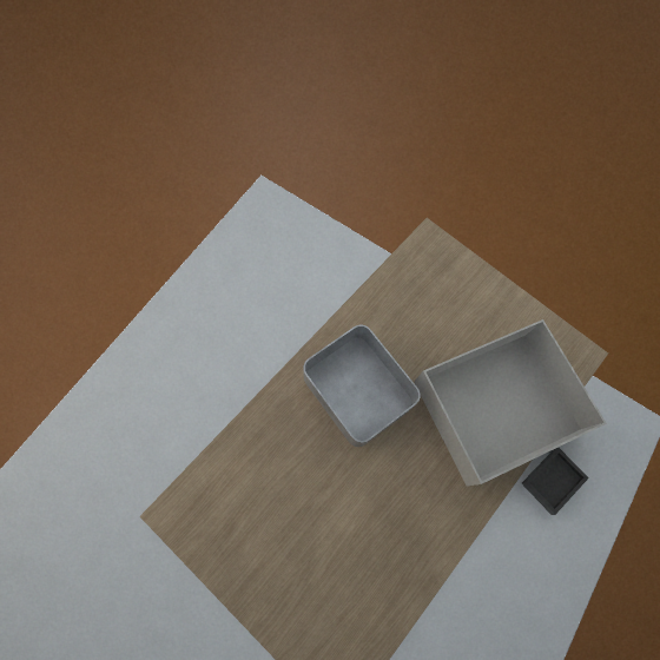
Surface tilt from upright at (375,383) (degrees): 90
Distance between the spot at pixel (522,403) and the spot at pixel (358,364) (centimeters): 25.4
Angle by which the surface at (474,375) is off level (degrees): 0
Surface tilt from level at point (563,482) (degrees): 0
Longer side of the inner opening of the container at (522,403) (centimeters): 19.4
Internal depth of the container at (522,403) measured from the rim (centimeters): 6.2
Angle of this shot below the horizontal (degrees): 70
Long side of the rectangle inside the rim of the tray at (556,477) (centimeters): 6.4
